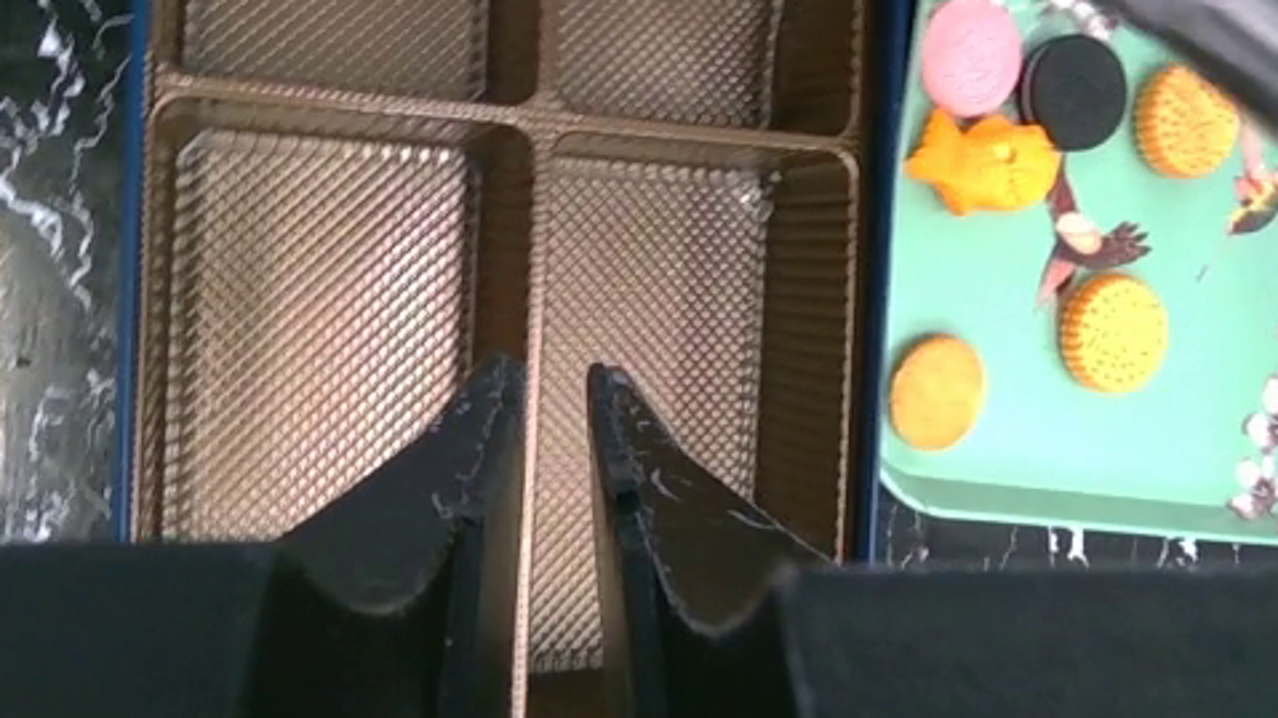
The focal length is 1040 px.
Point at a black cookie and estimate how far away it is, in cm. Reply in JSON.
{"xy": [1071, 81], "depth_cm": 39.9}
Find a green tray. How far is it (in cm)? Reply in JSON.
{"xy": [1273, 431], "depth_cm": 46.3}
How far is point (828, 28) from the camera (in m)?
0.329
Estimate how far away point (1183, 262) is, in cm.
43.9
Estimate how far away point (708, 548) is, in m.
0.084
